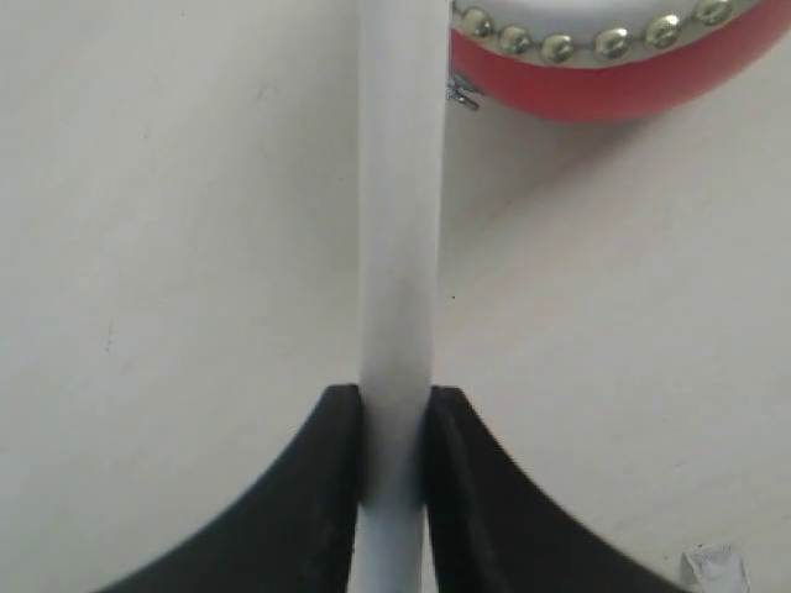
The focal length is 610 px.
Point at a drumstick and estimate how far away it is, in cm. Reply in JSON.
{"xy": [402, 31], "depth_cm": 8.6}
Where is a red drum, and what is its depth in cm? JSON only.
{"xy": [577, 61], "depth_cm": 16.0}
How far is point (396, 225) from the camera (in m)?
0.094
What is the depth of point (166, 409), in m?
0.341
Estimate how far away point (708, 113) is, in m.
0.236
